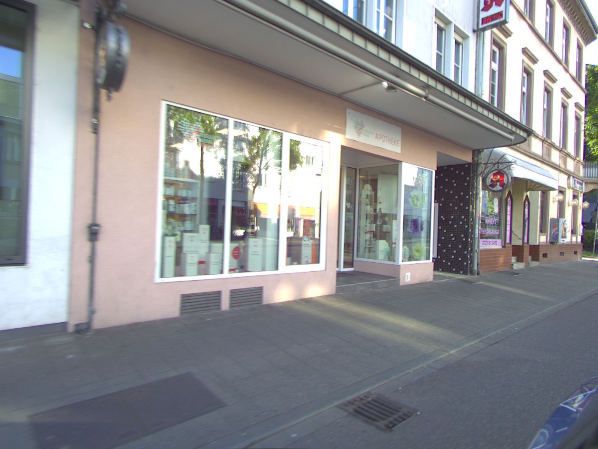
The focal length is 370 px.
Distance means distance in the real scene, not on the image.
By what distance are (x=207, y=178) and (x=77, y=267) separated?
235cm

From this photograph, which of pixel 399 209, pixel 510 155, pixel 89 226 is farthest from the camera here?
pixel 510 155

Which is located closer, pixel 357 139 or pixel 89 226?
pixel 89 226

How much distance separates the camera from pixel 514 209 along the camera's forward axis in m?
14.3

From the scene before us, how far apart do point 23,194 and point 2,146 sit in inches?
23.1

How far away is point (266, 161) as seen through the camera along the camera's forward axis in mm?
6032

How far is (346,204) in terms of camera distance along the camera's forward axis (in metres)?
9.05

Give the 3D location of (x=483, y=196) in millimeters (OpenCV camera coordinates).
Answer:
(6588, -982, 13763)

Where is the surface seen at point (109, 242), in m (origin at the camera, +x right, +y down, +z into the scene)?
(-2.20, 0.20, 4.18)

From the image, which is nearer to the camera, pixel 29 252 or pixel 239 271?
pixel 29 252

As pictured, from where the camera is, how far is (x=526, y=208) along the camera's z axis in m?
14.4

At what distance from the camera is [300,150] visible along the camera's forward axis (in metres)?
7.36

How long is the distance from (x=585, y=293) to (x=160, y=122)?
10.4 m

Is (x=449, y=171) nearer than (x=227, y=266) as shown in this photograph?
No

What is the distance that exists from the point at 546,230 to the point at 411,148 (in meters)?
11.5

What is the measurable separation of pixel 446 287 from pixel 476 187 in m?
3.95

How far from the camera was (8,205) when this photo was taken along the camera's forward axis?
3844 mm

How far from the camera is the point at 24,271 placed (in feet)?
11.9

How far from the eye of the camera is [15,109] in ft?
12.4

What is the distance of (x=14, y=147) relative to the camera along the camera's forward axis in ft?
12.5

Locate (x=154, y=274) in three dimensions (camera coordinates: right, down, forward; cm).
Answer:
(-181, 60, 455)

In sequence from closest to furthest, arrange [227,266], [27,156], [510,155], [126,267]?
[27,156] → [126,267] → [227,266] → [510,155]

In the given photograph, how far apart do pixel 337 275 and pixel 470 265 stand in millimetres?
5092
